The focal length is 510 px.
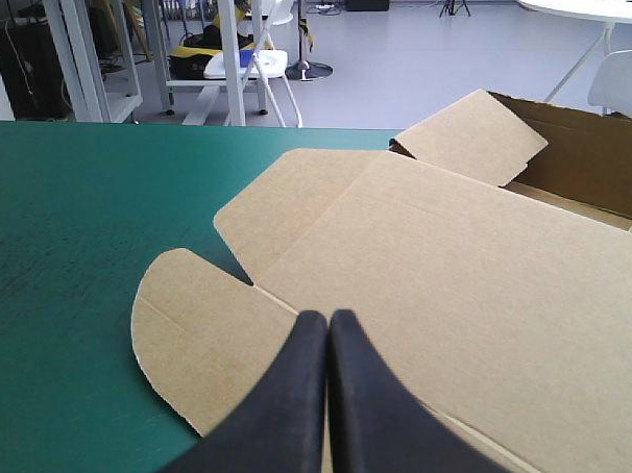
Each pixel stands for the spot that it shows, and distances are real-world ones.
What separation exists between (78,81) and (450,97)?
2.165 m

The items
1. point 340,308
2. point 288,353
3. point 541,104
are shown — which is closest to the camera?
point 288,353

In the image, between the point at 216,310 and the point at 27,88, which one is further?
the point at 27,88

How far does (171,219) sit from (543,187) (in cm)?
41.8

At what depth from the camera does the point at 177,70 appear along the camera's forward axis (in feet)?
9.507

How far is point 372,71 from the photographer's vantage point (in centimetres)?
358.0

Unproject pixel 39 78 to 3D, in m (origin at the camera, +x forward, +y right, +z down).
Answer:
(2.594, -1.397, -0.799)

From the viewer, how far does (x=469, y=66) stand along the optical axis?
12.052 ft

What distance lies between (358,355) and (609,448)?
27.1cm

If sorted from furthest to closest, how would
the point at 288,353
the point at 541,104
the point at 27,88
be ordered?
the point at 27,88, the point at 541,104, the point at 288,353

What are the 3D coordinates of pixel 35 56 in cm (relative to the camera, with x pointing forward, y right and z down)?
(253.4, -138.3, -89.0)

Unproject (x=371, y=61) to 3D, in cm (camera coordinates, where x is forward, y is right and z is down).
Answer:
(377.8, 41.5, -130.0)

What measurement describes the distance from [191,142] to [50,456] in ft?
1.609

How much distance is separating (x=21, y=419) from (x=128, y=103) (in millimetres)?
2530

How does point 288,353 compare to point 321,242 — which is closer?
point 288,353

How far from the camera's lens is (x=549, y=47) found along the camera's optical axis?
409.2cm

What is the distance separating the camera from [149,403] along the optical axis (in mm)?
365

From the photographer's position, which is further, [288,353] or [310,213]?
[310,213]

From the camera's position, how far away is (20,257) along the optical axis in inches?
19.88

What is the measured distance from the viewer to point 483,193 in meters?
0.424

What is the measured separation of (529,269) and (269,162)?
39.7cm

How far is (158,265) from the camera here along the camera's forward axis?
45.1 cm

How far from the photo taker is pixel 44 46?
253.4 centimetres
